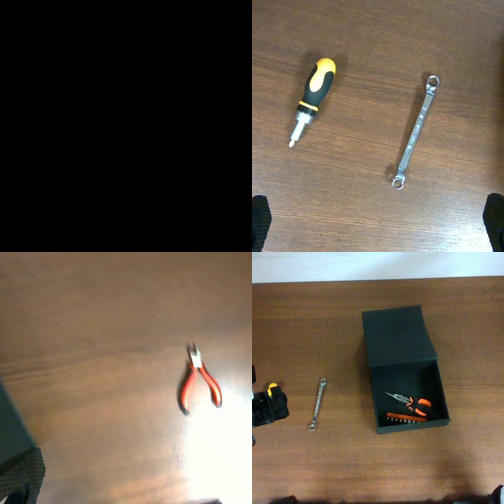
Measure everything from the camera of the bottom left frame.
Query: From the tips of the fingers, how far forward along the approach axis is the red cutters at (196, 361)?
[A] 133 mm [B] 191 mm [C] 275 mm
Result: [C]
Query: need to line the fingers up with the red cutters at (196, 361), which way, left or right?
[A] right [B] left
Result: [A]
